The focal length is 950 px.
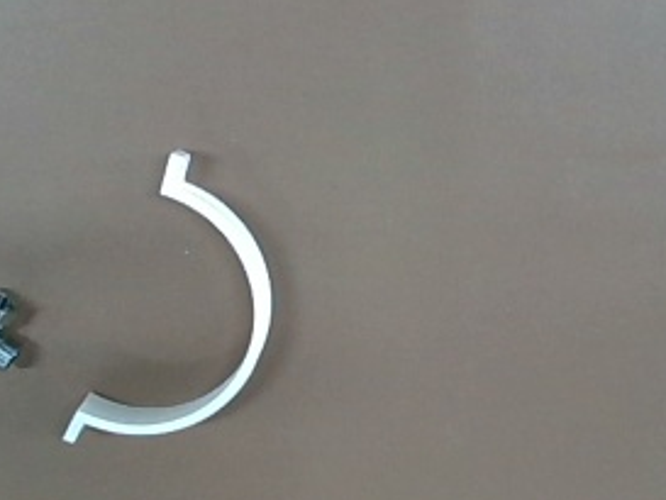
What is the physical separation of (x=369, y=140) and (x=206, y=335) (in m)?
0.156

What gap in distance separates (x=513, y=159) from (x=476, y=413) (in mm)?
157

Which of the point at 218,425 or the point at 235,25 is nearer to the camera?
the point at 235,25

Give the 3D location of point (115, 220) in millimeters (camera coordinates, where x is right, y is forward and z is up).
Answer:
(-131, 575, 18)

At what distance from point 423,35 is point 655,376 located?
0.817 ft

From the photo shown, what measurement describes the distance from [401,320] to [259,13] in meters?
0.202

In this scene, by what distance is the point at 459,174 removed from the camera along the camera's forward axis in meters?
0.558

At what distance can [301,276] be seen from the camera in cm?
57.5

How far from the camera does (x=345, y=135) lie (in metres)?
0.557

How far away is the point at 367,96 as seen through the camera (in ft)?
1.809

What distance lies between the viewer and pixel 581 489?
23.26 inches

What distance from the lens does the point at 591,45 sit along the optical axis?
538 millimetres

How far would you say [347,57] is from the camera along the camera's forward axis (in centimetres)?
54.8

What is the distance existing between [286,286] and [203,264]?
0.171ft

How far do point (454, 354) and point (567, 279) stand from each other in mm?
82

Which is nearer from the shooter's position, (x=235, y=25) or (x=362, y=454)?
(x=235, y=25)

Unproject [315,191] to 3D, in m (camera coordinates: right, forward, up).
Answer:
(-0.010, 0.564, 0.035)

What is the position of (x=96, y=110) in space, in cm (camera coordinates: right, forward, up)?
(-14.1, 56.2, 8.3)

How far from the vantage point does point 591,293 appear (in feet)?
1.860

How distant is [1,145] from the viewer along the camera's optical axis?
0.569 metres

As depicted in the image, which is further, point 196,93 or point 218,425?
point 218,425
